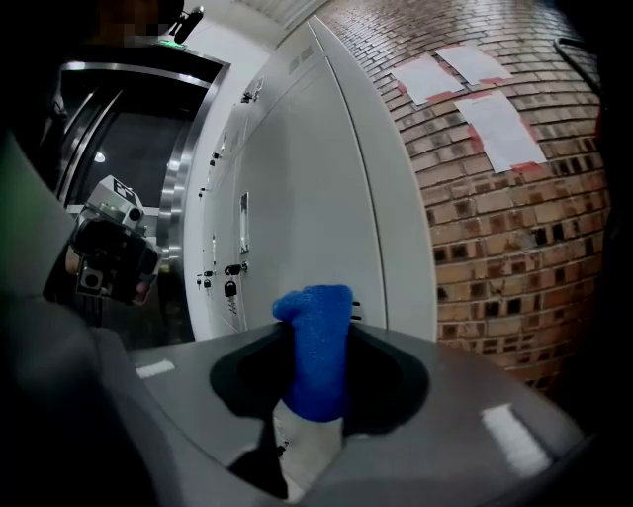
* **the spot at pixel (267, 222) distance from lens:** 20 cm.
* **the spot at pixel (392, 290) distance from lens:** 9 cm.
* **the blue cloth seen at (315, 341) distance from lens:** 8 cm.
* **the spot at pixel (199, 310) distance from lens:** 63 cm.
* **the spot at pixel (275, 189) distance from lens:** 19 cm.
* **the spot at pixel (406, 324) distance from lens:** 9 cm.
